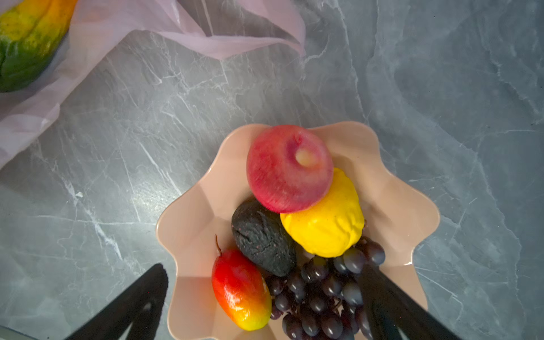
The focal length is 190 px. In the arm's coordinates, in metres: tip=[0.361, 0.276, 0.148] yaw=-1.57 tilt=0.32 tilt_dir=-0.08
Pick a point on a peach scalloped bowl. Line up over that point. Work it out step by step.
Peach scalloped bowl: at (194, 224)
Spot straight below the gripper: (260, 207)
Error right in the image ≈ -0.063 m
Error up in the image ≈ -0.014 m
Image right, in the arm's axes = (cos(yaw), sin(yaw)) = (cos(-1.57), sin(-1.57)) = (0.001, -1.000)
Image up, in the arm's axes = (-sin(yaw), cos(yaw)) = (1.000, 0.001)
Move = error right · image right + error up · image up = -0.063 · (0.001, -1.000) + (-0.014) · (1.000, 0.001) = (-0.014, 0.063) m
Goal = tip + move = (0.361, 0.276) + (-0.014, 0.063) = (0.347, 0.339) m
Length of the move = √((-0.014)² + 0.063²) = 0.065 m
Lined up before the move (within 0.02 m)? 0.065 ≥ 0.02, so no
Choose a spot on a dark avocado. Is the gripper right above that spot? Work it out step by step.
Dark avocado: at (262, 238)
Spot straight below the gripper: (260, 207)
Error right in the image ≈ 0.001 m
Error up in the image ≈ -0.024 m
Image right, in the arm's axes = (cos(yaw), sin(yaw)) = (cos(-1.57), sin(-1.57)) = (0.001, -1.000)
Image up, in the arm's axes = (-sin(yaw), cos(yaw)) = (1.000, 0.001)
Move = error right · image right + error up · image up = 0.001 · (0.001, -1.000) + (-0.024) · (1.000, 0.001) = (-0.024, -0.001) m
Goal = tip + move = (0.361, 0.276) + (-0.024, -0.001) = (0.337, 0.275) m
Length of the move = √((-0.024)² + (-0.001)²) = 0.024 m
Lined up (within 0.02 m)? 0.024 ≥ 0.02, so no
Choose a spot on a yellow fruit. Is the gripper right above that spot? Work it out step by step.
Yellow fruit: at (323, 217)
Spot straight below the gripper: (260, 207)
Error right in the image ≈ 0.047 m
Error up in the image ≈ 0.005 m, after correcting for the viewing angle (in raw pixels, the point is below the landing spot)
Image right, in the arm's axes = (cos(yaw), sin(yaw)) = (cos(-1.57), sin(-1.57)) = (0.001, -1.000)
Image up, in the arm's axes = (-sin(yaw), cos(yaw)) = (1.000, 0.001)
Move = error right · image right + error up · image up = 0.047 · (0.001, -1.000) + 0.005 · (1.000, 0.001) = (0.005, -0.047) m
Goal = tip + move = (0.361, 0.276) + (0.005, -0.047) = (0.366, 0.229) m
Length of the move = √(0.005² + (-0.047)²) = 0.047 m
Lined up (within 0.02 m)? 0.047 ≥ 0.02, so no
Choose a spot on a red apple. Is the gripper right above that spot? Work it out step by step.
Red apple: at (289, 170)
Spot straight below the gripper: (260, 207)
Error right in the image ≈ 0.017 m
Error up in the image ≈ 0.042 m
Image right, in the arm's axes = (cos(yaw), sin(yaw)) = (cos(-1.57), sin(-1.57)) = (0.001, -1.000)
Image up, in the arm's axes = (-sin(yaw), cos(yaw)) = (1.000, 0.001)
Move = error right · image right + error up · image up = 0.017 · (0.001, -1.000) + 0.042 · (1.000, 0.001) = (0.042, -0.017) m
Goal = tip + move = (0.361, 0.276) + (0.042, -0.017) = (0.403, 0.259) m
Length of the move = √(0.042² + (-0.017)²) = 0.045 m
Lined up (within 0.02 m)? 0.045 ≥ 0.02, so no
